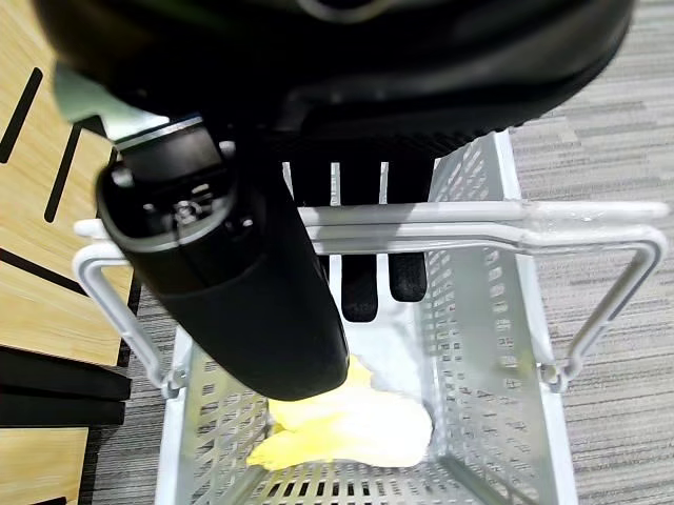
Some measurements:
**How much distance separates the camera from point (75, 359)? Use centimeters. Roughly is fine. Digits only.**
50

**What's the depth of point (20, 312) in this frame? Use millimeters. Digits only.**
432

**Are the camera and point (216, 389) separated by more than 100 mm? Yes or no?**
Yes

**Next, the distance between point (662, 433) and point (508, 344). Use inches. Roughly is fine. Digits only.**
23

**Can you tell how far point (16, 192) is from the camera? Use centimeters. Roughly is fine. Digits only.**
46

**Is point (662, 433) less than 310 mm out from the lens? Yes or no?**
No

